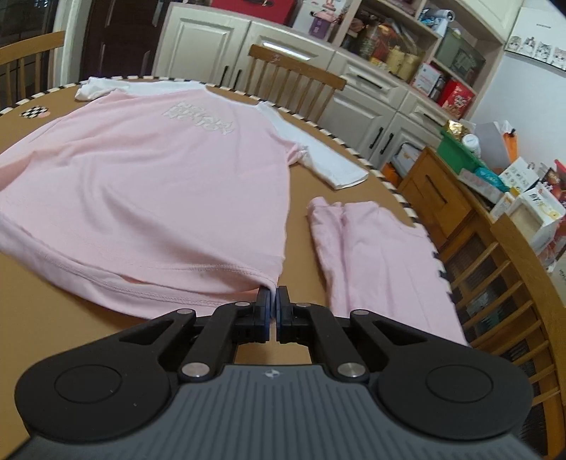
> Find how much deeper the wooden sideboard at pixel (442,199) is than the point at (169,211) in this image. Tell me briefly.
About 513mm further away.
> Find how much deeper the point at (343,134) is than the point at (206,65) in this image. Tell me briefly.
About 198mm further away.
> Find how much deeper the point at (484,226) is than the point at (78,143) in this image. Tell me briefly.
About 324mm further away.
